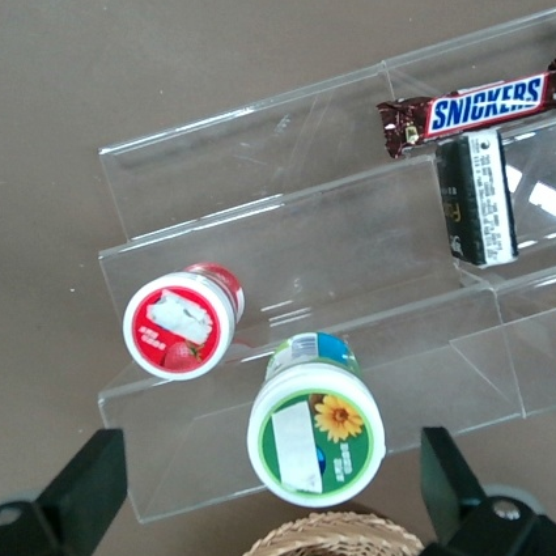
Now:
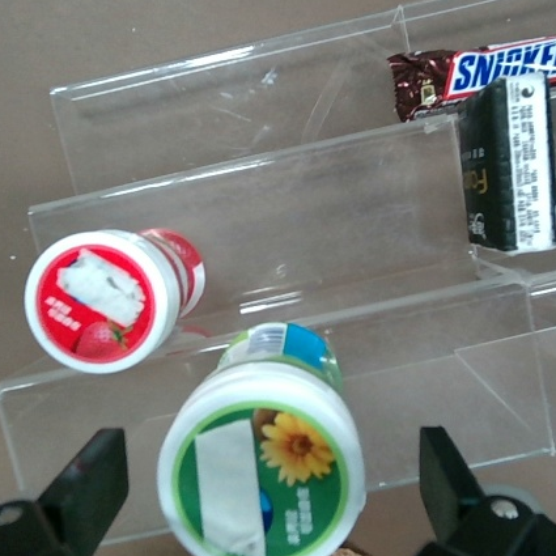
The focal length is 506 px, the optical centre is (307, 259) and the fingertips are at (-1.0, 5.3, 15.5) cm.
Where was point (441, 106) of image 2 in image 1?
[423, 143]
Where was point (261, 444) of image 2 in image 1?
[315, 416]
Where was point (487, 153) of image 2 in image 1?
[458, 192]
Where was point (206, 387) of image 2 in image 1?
[273, 383]
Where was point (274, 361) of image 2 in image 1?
[315, 362]
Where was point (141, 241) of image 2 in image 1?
[205, 280]
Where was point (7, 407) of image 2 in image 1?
[107, 411]
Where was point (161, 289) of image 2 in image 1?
[224, 315]
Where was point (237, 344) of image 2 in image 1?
[281, 351]
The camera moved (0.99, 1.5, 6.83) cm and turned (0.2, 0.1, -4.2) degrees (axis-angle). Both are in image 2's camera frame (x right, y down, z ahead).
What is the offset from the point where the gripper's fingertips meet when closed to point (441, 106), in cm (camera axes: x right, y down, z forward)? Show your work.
Match in image 1: (423, 143)
Lens distortion: small
Corrected for the turn = (423, 143) rotated by (-0.2, -0.1, 4.2) degrees = (430, 154)
Disparity in y = 154 − 106 = 48 px
Pixels from centre = 154 − 259 = -105 px
Depth = (focal length × move down − pixels from centre × move ahead) ÷ disparity = (506 × 1.5 − (-105) × 6.83) ÷ 48 = (759 − (-717.15)) ÷ 48 = 1476.15 ÷ 48 = 30.8 cm
Right of the camera = (x − centre x) × depth ÷ focal length = (441 − 307) × 30.8 ÷ 506 = 8.2 cm
Down from the camera = (y − centre y) × depth ÷ focal length = (106 − 259) × 30.8 ÷ 506 = -9.3 cm
From the fingertips = (right, down, depth) − fingertips = (8.2, -9.3, 30.8) − (-1.0, 5.3, 15.5) = (9.2, -14.6, 15.3) cm
Between the fingers? no
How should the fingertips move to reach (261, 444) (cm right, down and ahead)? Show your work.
Match in image 1: (315, 416)
Lens distortion: small
Corrected for the turn = (315, 416) rotated by (-0.2, -0.1, 4.2) degrees = (303, 418)
Disparity in x = 303 − 261 = 42 px
Pixels from centre = 303 − 307 = -4 px
Depth = (focal length × move right − pixels from centre × move ahead) ÷ disparity = (506 × 0.99 − (-4) × 6.83) ÷ 42 = (500.94 − (-27.32)) ÷ 42 = 528.26 ÷ 42 = 12.6 cm
Right of the camera = (x − centre x) × depth ÷ focal length = (261 − 307) × 12.6 ÷ 506 = -1.1 cm
Down from the camera = (y − centre y) × depth ÷ focal length = (444 − 259) × 12.6 ÷ 506 = 4.6 cm
From the fingertips = (right, down, depth) − fingertips = (-1.1, 4.6, 12.6) − (-1.0, 5.3, 15.5) = (-0.1, -0.7, -2.9) cm
Between the fingers? maybe
